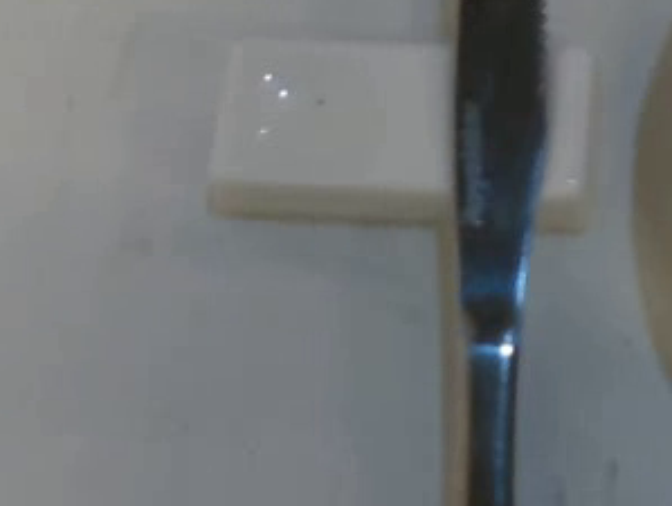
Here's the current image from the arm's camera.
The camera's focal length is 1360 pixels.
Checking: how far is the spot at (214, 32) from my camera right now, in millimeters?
roughly 298 millimeters

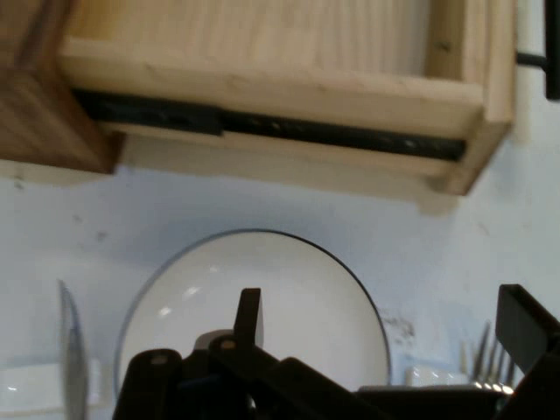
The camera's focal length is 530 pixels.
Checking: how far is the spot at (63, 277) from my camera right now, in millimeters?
roughly 418 millimeters

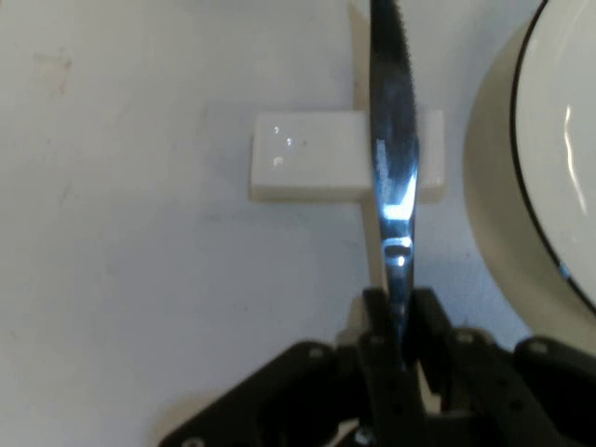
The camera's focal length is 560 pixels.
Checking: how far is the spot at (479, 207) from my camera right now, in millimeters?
roughly 217 millimeters

